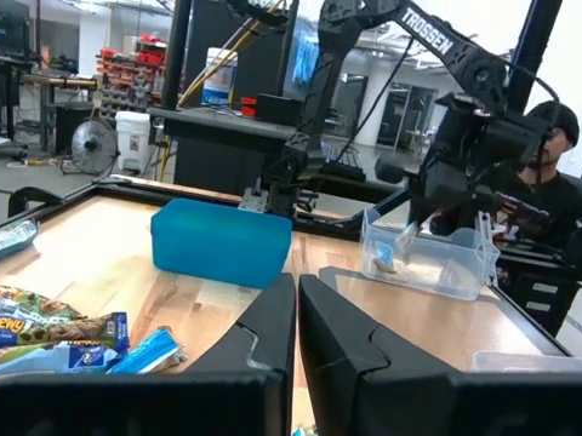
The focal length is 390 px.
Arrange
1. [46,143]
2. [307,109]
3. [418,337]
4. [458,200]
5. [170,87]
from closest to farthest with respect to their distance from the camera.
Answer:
[418,337]
[458,200]
[307,109]
[170,87]
[46,143]

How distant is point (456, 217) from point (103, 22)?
4283 mm

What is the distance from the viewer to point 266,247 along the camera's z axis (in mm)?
531

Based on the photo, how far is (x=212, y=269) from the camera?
1.760 feet

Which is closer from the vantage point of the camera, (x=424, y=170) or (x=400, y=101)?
(x=424, y=170)

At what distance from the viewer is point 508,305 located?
664 millimetres

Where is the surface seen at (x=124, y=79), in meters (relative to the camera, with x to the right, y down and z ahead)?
(-1.535, -1.277, 3.496)

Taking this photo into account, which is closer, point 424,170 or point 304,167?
point 424,170

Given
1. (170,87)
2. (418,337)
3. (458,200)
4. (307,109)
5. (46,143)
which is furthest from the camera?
(46,143)

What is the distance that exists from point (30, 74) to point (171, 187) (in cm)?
340.4

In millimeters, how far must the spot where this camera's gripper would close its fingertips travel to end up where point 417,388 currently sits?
68

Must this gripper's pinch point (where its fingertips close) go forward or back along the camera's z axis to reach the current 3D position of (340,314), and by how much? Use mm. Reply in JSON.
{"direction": "back", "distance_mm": 30}

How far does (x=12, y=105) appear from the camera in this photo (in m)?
3.380

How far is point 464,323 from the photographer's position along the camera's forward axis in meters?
0.572

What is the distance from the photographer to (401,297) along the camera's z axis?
2.019ft

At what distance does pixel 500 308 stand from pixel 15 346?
659 mm

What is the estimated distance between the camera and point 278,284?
3.93 inches

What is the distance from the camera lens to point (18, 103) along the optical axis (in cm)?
346.5

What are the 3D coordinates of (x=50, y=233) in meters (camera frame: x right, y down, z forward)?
(-0.369, 0.023, 0.570)

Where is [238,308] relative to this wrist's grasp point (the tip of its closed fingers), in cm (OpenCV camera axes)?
(-6.8, 9.2, 37.4)

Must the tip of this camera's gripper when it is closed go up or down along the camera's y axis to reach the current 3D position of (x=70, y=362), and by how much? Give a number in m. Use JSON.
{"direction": "down", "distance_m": 0.103}

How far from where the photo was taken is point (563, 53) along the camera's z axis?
347.4 cm

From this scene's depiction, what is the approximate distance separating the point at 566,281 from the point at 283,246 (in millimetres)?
872

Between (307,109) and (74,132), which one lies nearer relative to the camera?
(307,109)

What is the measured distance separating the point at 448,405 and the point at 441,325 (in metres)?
0.566

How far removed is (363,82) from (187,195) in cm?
314.7

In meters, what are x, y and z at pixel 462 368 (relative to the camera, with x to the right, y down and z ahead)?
(0.192, 0.170, 0.454)
